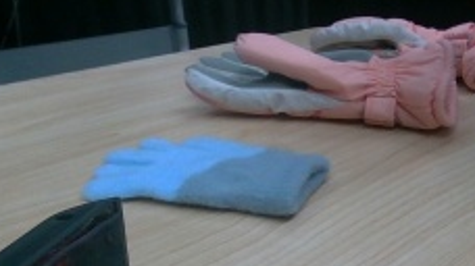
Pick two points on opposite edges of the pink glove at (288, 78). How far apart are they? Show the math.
Real span ≈ 19.7 cm
Edge pixels: (186, 74), (454, 86)
Span in pixels = √((454 - 186)² + (86 - 74)²) = 268 px
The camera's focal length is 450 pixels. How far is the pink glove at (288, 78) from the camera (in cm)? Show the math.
Depth = focal length × real span / span in pixels = 450 × 19.7 / 268 = 33.1 cm
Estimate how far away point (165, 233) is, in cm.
22.6
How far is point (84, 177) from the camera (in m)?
0.27
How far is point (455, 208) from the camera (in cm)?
24.5
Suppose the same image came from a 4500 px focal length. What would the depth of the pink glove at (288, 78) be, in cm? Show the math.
Depth = focal length × real span / span in pixels = 4500 × 19.7 / 268 = 330.8 cm
